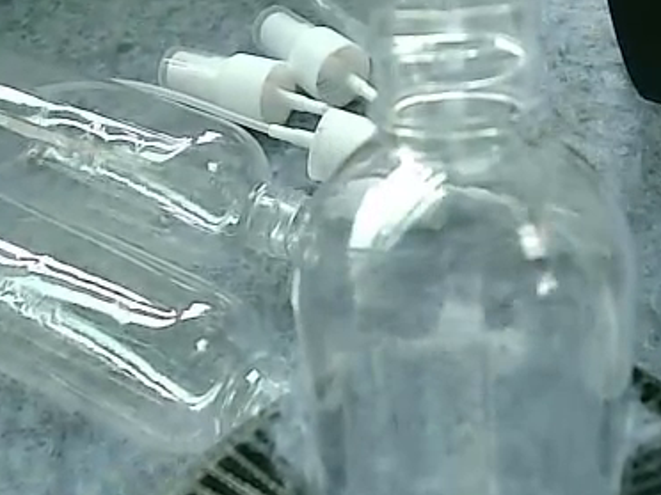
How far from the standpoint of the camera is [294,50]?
269 millimetres

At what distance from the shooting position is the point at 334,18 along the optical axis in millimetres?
305

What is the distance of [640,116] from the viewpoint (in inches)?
10.26

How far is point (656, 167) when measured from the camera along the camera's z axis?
0.807 ft

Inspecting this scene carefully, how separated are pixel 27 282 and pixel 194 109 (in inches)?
3.17

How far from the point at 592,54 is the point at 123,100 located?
166 mm

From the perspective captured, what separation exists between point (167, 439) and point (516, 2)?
20.5 centimetres

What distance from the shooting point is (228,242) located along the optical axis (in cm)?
24.3

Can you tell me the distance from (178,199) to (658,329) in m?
0.148

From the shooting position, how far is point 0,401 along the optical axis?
0.218m

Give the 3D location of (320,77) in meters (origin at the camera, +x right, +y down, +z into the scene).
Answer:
(-0.003, -0.055, 0.261)

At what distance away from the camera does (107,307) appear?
0.764ft

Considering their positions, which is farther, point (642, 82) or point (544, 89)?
point (544, 89)

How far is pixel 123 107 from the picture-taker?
28.5cm

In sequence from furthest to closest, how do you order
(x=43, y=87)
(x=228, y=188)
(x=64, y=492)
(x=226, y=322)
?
(x=43, y=87) > (x=228, y=188) > (x=226, y=322) > (x=64, y=492)

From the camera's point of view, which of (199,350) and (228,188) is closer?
(199,350)

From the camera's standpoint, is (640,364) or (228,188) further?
(228,188)

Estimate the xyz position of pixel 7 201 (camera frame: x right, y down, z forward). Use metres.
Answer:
(-0.099, -0.014, 0.262)

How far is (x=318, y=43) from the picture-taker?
264 mm

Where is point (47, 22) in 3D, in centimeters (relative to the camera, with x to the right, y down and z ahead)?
(-10.6, -8.5, 31.8)

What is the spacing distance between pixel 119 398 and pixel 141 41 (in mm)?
148

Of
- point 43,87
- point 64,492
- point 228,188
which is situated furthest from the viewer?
point 43,87

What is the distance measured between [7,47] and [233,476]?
9.85 inches
